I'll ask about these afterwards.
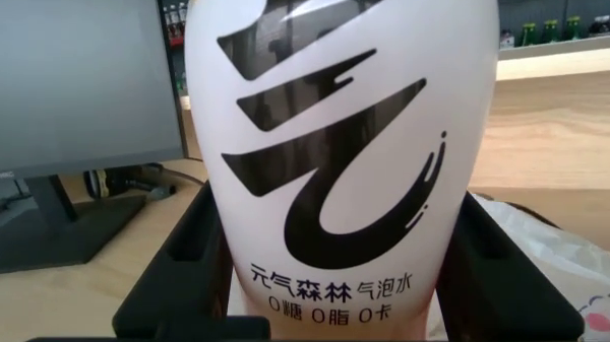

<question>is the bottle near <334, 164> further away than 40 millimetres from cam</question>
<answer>yes</answer>
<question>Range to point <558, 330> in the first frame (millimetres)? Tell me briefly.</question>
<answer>About 63 millimetres from the camera.</answer>
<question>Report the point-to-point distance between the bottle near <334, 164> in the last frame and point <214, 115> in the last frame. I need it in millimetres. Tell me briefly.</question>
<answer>~25 millimetres</answer>
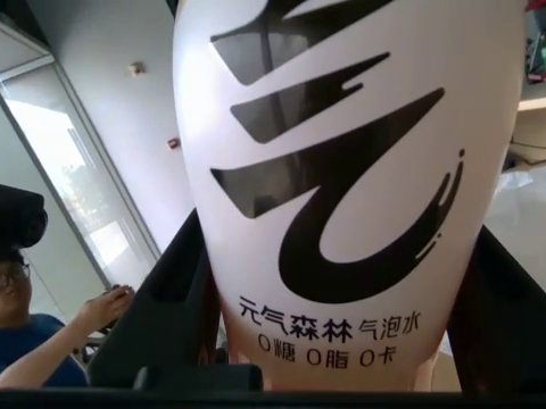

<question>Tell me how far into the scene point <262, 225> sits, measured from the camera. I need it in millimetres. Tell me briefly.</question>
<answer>67 millimetres from the camera.</answer>
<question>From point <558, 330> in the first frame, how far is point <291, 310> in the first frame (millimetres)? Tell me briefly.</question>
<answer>I'd say 55 millimetres.</answer>
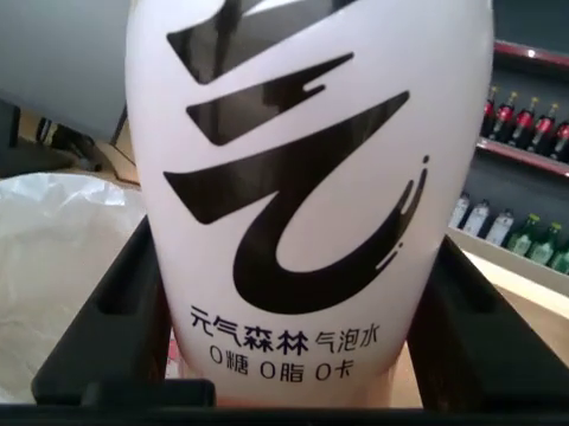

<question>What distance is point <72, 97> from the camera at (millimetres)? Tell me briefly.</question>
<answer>Maybe 613 millimetres.</answer>
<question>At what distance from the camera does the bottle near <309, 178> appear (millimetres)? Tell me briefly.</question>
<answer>Roughly 59 millimetres.</answer>
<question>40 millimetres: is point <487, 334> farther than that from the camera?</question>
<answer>yes</answer>
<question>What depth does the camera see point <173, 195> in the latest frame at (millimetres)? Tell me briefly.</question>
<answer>About 65 millimetres.</answer>
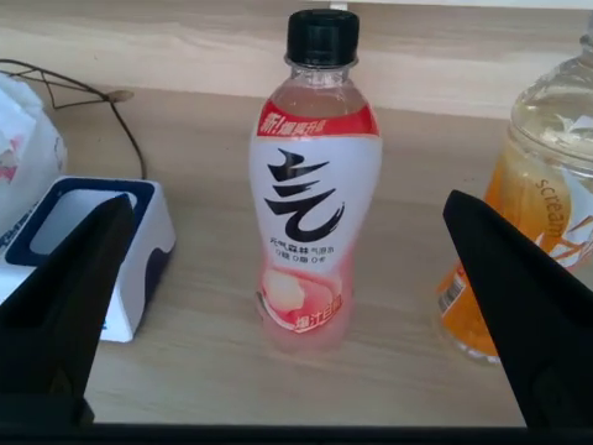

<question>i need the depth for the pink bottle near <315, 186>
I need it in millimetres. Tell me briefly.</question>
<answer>It's about 175 millimetres away.</answer>
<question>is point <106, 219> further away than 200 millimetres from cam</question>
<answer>no</answer>
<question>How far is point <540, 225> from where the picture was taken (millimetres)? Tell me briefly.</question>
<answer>Maybe 211 millimetres.</answer>
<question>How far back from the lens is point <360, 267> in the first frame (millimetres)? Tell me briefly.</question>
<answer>Estimated at 73 millimetres.</answer>
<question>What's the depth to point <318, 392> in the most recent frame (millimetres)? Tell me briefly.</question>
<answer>Somewhere near 267 millimetres.</answer>
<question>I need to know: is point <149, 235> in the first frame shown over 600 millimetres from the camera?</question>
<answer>no</answer>
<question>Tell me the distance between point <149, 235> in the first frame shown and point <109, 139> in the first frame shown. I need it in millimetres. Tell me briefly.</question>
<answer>Estimated: 141 millimetres.</answer>
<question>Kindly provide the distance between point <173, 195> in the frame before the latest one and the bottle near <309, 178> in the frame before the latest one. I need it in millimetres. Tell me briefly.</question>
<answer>Roughly 24 millimetres.</answer>
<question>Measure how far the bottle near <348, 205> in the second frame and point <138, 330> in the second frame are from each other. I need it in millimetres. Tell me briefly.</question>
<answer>The distance is about 48 millimetres.</answer>
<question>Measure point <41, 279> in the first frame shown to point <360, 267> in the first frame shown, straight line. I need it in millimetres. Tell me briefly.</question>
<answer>approx 473 millimetres</answer>
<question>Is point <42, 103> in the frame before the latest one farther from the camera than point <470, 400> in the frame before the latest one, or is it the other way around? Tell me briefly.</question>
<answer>Point <42, 103> in the frame before the latest one, by depth.</answer>
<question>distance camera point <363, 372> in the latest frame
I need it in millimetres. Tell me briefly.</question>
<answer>280 millimetres.</answer>
